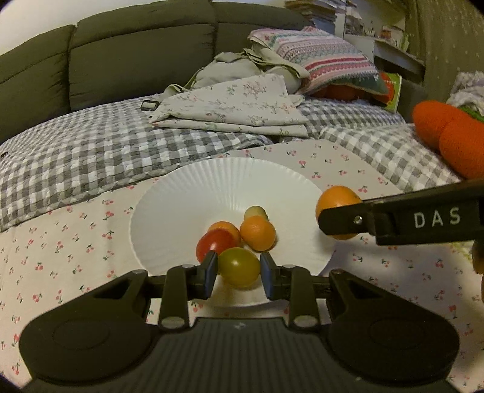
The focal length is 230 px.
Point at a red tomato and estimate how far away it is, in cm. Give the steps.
Position in the image: (217, 240)
Endpoints: (195, 251), (231, 234)
Size in the image = √((231 - 195)² + (251 - 234)²) = 40 px
Physical size ≈ 3.4 cm
Distance = focal length · physical size / size in the image = 230 · 3.4 / 40 = 19.6 cm
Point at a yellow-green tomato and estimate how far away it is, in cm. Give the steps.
Position in the image: (239, 266)
Endpoints: (220, 253), (256, 279)
Size in the image = √((256 - 220)² + (279 - 253)²) = 44 px
Physical size ≈ 3.0 cm
Distance = focal length · physical size / size in the image = 230 · 3.0 / 44 = 15.7 cm
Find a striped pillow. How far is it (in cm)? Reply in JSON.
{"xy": [330, 59], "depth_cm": 50.2}
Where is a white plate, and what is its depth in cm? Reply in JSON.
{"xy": [204, 193], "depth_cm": 28.1}
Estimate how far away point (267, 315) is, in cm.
17.7
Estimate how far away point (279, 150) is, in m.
0.376
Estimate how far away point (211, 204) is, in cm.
27.7
